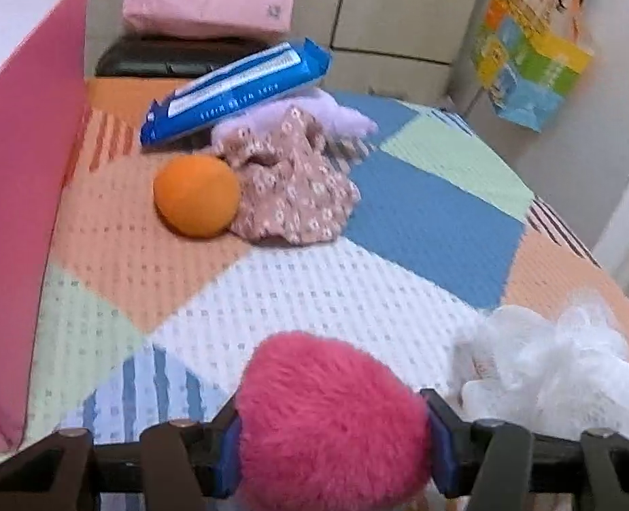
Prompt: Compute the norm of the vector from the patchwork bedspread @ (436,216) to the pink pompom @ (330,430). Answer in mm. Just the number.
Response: 229

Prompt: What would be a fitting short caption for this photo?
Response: Gripper holding a fluffy ball over a patchwork cover

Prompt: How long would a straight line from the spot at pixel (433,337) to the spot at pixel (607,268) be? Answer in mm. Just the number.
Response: 770

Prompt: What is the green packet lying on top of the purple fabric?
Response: The packet on the purple fabric is blue, not green.

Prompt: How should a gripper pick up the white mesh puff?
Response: Pinch it gently, without snagging the mesh.

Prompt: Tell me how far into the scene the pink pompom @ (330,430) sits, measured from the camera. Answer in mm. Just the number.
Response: 119

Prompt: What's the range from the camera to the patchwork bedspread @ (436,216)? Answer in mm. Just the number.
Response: 324

